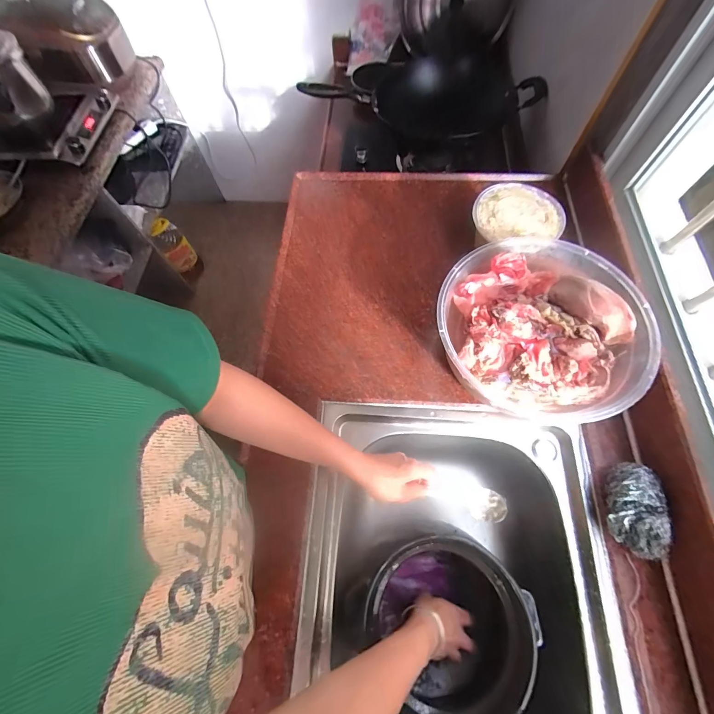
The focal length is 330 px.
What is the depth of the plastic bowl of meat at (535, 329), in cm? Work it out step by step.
Edges: (437, 326), (658, 328)
True size ≈ 33.7 cm
Apparent size = √((658 − 437)² + (328 − 326)²) = 221 px
Distance = focal length × true size / apparent size = 330 × 33.7 / 221 = 50.3 cm
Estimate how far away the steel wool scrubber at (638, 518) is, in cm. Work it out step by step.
Edges: (633, 462), (642, 559)
True size ≈ 12.8 cm
Apparent size = √((642 − 633)² + (559 − 462)²) = 97 px
Distance = focal length × true size / apparent size = 330 × 12.8 / 97 = 43.5 cm
